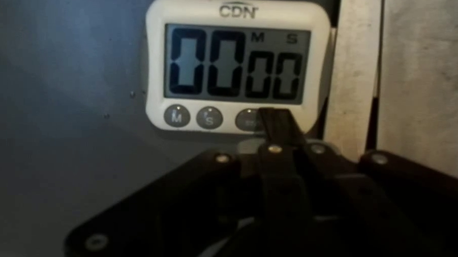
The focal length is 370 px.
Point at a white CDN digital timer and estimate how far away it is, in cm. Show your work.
Position in the image: (237, 48)
Endpoints: (148, 61), (322, 69)
Apparent size = sqrt((322 - 148)^2 + (69 - 61)^2) = 174 px
Physical size ≈ 7.6 cm
Distance from the camera = focal length * physical size / apparent size = 370 * 7.6 / 174 = 16.2 cm
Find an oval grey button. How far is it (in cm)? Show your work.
Position in the image: (210, 117)
Endpoints: (196, 117), (222, 117)
Apparent size = 222 - 196 = 26 px
Physical size ≈ 1.2 cm
Distance from the camera = focal length * physical size / apparent size = 370 * 1.2 / 26 = 17.1 cm
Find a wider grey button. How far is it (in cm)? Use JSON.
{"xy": [248, 124], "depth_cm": 17.1}
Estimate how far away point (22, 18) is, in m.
0.187
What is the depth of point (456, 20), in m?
0.171
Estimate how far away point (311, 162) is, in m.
0.120
